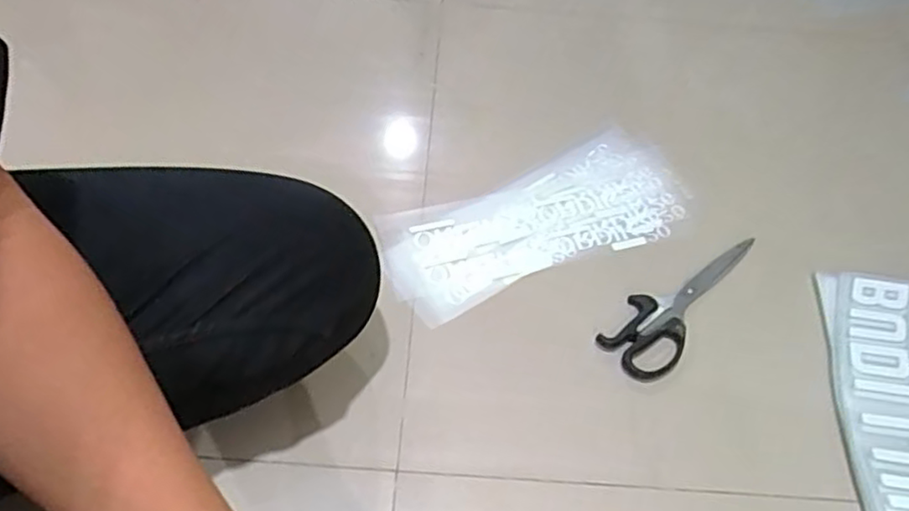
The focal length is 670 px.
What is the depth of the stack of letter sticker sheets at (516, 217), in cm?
65.6
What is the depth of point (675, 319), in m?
0.601
